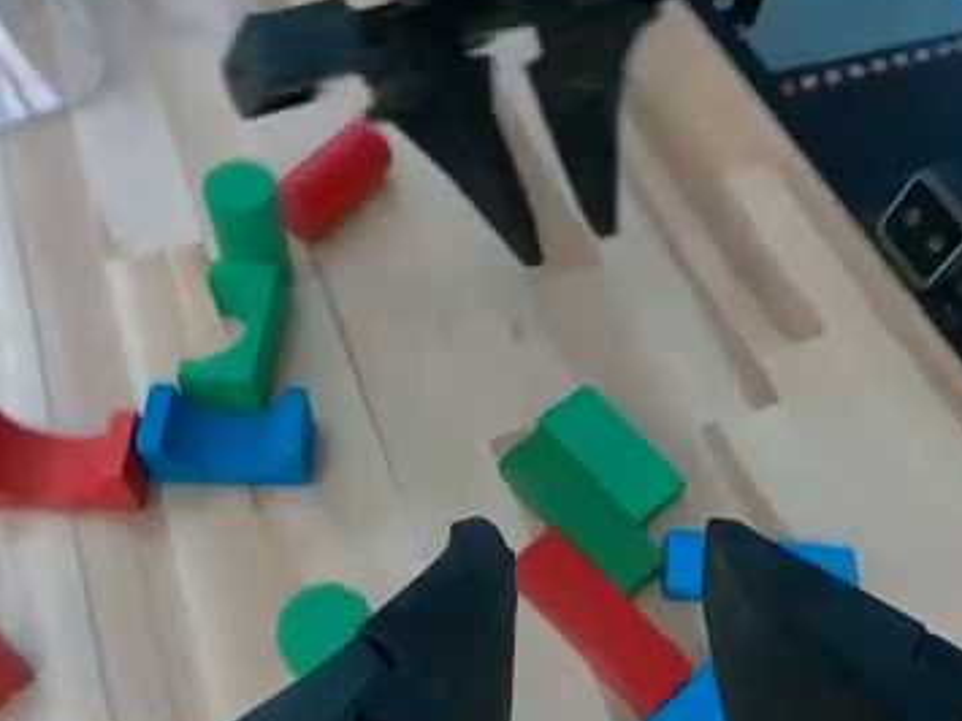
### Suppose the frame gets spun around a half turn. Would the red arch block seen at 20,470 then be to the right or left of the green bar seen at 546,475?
right

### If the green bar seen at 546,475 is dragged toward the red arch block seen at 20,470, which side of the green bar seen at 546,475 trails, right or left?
right

